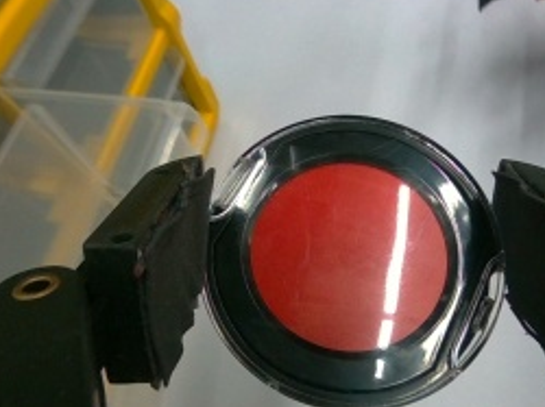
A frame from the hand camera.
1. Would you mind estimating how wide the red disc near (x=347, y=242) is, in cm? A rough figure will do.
about 4 cm
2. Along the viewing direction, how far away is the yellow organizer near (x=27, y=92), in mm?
about 204 mm
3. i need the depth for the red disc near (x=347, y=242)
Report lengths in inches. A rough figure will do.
about 3 in
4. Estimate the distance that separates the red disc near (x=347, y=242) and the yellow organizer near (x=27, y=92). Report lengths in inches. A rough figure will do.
about 7 in
